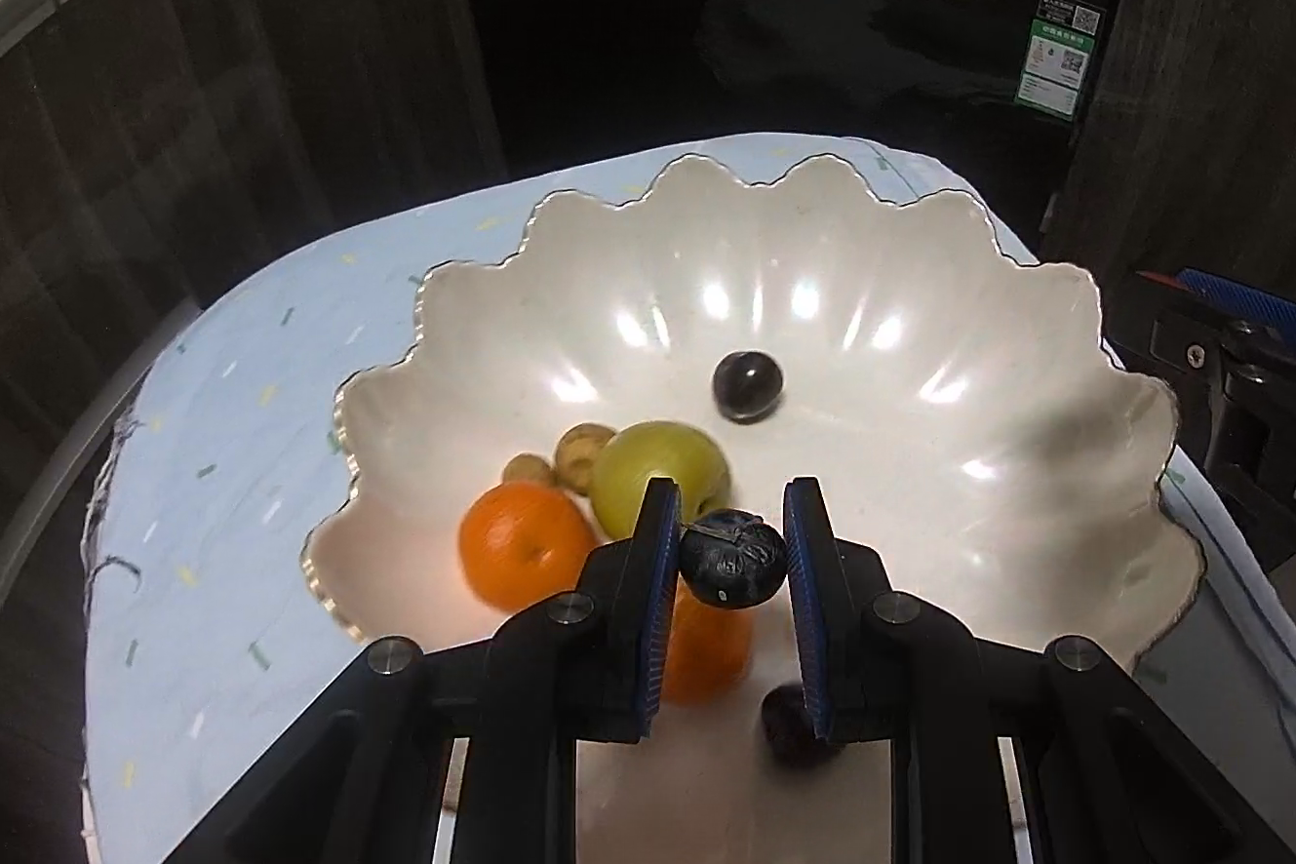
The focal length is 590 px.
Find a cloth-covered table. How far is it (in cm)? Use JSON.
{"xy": [252, 422], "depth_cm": 24.1}
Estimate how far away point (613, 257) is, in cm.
25.6
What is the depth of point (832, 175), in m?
0.253
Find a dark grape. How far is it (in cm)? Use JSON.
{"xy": [746, 385], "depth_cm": 22.8}
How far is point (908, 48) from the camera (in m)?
0.372
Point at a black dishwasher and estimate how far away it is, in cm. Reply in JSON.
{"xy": [788, 3], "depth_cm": 39.0}
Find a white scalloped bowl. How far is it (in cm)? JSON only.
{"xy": [934, 266], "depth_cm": 23.9}
